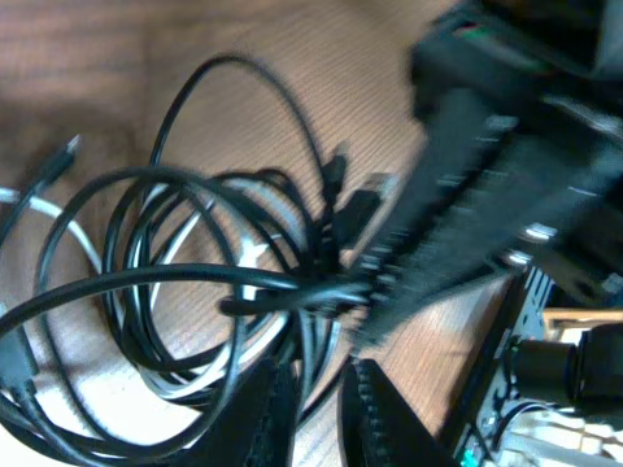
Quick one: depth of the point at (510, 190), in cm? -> Around 10.6 cm.
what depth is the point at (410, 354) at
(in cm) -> Around 37.4 cm.
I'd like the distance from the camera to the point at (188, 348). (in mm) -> Around 229 mm.
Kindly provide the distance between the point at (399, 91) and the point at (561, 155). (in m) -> Around 0.305 m.
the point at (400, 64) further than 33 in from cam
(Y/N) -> N.
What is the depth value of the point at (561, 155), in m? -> Around 0.103 m.
